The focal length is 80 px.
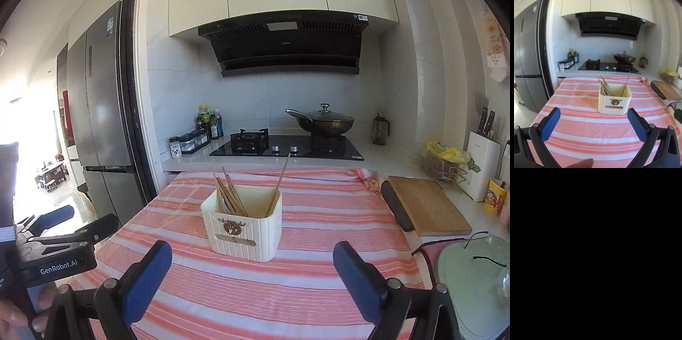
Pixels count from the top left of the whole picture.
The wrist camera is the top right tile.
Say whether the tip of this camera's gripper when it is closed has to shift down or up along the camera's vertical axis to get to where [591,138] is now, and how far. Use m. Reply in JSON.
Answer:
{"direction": "down", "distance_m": 0.191}

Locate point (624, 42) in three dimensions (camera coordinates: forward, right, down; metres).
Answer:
(1.135, 0.431, -0.671)

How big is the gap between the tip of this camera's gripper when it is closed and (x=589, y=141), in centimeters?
24.2

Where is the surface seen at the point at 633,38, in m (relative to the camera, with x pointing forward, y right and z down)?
(1.008, 0.565, -0.705)

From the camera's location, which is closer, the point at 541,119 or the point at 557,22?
the point at 541,119

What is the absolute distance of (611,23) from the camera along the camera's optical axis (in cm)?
85.3

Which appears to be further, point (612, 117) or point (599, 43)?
point (599, 43)

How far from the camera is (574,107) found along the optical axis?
43.9cm

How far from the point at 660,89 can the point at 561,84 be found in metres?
0.880

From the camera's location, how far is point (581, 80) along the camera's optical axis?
746 millimetres

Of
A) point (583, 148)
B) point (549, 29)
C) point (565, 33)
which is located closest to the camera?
point (583, 148)

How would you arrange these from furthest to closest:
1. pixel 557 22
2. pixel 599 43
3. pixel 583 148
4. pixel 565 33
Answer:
pixel 599 43
pixel 565 33
pixel 557 22
pixel 583 148

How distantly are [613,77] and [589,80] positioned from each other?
0.792 ft

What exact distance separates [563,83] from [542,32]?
58.5 cm

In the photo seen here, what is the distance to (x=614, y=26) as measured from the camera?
2.895 feet

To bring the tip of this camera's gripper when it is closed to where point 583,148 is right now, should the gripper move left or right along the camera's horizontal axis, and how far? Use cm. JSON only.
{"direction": "left", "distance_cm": 4.5}

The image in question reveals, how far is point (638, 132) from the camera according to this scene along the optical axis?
71mm

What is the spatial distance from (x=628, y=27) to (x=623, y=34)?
0.163 metres

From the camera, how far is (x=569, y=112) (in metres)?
0.399

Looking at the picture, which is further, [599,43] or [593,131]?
[599,43]

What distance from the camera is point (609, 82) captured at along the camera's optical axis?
2.362ft

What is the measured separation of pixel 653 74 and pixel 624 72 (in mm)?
470

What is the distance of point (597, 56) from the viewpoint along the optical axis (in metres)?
1.266

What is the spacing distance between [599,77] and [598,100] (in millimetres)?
314

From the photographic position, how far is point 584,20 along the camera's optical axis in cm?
81.4

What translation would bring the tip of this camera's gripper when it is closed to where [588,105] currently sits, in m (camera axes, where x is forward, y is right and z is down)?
(0.329, -0.050, 0.093)

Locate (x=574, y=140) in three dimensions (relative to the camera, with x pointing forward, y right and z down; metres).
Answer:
(0.264, -0.093, 0.234)
